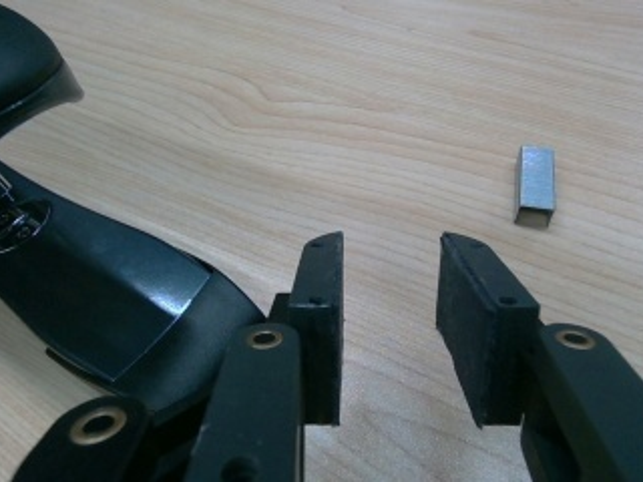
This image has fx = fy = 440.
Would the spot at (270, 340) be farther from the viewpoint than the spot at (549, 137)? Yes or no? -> No
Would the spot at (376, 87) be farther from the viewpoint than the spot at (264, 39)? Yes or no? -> No
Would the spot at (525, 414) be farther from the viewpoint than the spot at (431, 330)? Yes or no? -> No
